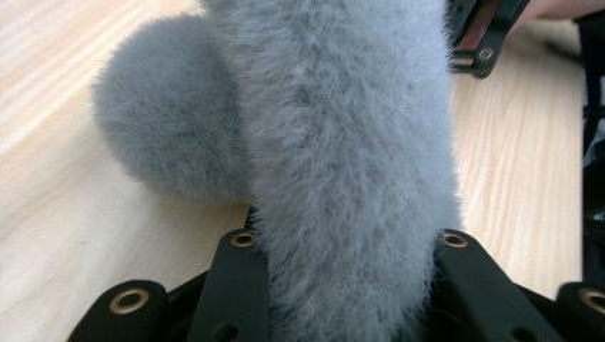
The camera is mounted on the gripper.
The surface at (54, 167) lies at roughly 13.3 cm from the camera.
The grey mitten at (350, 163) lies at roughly 6.2 cm from the camera.
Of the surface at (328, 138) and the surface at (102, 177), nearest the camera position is the surface at (328, 138).
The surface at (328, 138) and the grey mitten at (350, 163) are 0.6 cm apart.
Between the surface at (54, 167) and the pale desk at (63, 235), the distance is 3.1 cm.
